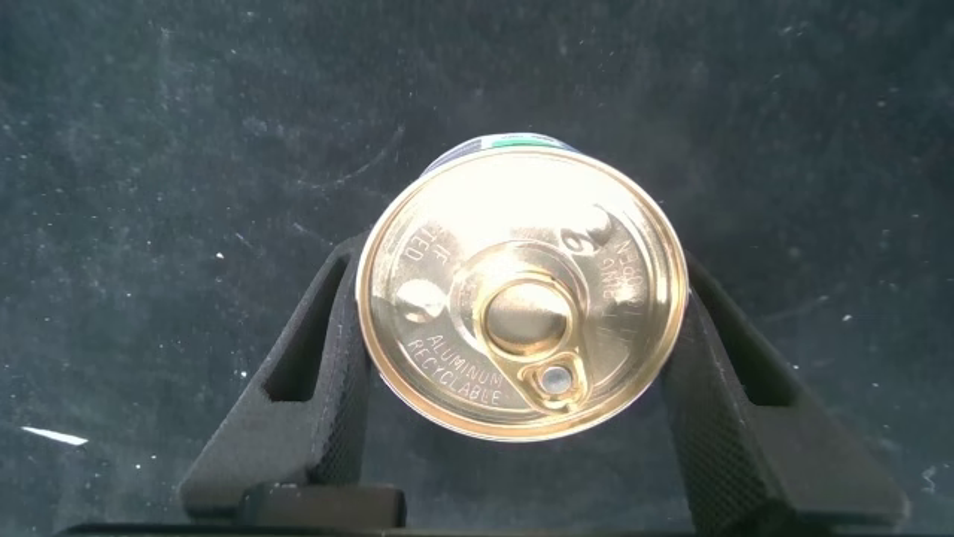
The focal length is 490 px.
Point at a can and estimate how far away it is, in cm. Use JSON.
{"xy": [525, 281], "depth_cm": 9.2}
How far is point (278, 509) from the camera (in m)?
0.062
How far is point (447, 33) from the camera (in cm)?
11.0
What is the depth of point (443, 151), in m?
0.120
